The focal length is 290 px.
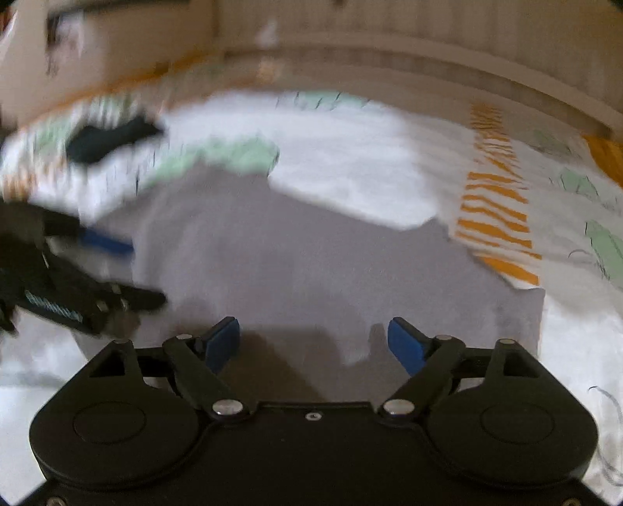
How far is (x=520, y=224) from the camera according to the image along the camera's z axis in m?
0.29

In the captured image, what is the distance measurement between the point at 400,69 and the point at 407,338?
106.1 cm

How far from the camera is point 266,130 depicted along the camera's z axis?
525mm

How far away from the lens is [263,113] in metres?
0.58

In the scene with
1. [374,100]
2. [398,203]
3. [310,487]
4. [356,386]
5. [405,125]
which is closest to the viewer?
[310,487]

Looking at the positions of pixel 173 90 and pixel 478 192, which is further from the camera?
pixel 173 90

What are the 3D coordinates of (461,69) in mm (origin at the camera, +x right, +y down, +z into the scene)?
(501, -634, 741)

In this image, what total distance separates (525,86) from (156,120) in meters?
1.09

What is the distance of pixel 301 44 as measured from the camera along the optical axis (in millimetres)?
933

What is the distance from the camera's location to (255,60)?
3.294 ft

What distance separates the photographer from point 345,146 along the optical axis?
454 millimetres

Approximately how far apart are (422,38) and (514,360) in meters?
1.08

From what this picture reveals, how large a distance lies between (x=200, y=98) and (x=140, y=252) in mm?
754

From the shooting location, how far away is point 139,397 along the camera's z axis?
5.2 cm

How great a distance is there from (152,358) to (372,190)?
31.1cm

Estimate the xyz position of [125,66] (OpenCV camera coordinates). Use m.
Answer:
(-0.766, -0.770, 0.796)

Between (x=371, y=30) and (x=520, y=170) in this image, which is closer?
(x=520, y=170)

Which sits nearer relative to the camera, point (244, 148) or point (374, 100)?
point (244, 148)

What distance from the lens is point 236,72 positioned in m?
0.96

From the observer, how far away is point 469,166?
1.322 feet

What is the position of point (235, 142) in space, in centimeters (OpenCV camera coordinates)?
(-14.8, -21.3, 49.9)

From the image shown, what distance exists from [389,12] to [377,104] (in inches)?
20.41

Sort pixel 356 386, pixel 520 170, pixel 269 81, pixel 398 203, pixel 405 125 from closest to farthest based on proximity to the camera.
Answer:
pixel 356 386, pixel 398 203, pixel 520 170, pixel 405 125, pixel 269 81
